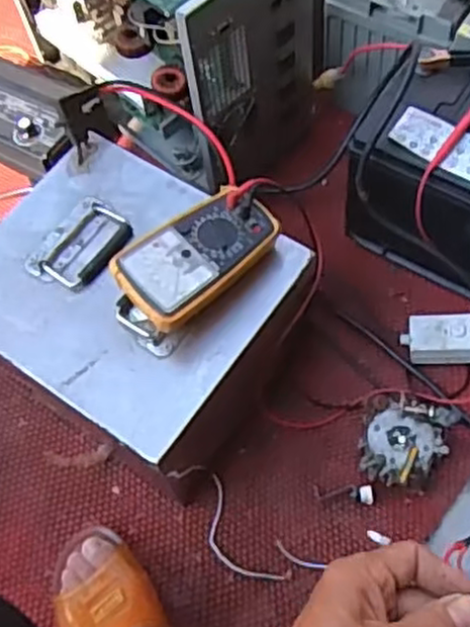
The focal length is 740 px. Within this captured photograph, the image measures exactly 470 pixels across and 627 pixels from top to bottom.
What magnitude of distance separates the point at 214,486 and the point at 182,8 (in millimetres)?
502

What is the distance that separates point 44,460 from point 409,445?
40.9 centimetres

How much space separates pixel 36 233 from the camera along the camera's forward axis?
0.786 meters

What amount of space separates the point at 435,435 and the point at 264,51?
0.470 metres

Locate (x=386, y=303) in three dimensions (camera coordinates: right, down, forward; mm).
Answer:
(186, -12, 903)

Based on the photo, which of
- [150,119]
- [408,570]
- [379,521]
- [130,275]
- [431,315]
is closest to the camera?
[408,570]

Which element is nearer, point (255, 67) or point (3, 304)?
point (3, 304)

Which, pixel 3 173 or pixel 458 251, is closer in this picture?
pixel 458 251

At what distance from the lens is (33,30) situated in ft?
3.422

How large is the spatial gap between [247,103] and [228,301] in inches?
10.78

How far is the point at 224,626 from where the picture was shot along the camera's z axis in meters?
0.763

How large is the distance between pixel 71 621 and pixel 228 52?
2.124ft

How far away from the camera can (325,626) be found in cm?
38.3

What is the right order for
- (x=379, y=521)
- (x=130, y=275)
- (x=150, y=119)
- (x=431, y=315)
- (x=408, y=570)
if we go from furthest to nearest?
(x=150, y=119) → (x=431, y=315) → (x=379, y=521) → (x=130, y=275) → (x=408, y=570)

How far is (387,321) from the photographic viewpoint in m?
0.891

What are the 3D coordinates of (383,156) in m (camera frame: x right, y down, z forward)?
(0.157, -0.166, 0.771)

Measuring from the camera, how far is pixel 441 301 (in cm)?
89.8

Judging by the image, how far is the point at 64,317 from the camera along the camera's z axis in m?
0.743

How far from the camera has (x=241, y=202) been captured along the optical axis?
733 millimetres

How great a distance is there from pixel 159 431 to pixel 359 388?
27.9 centimetres

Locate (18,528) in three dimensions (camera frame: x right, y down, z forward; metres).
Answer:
(-0.236, 0.233, 0.820)

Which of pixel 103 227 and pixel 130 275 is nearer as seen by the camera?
pixel 130 275

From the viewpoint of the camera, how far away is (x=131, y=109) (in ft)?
3.359
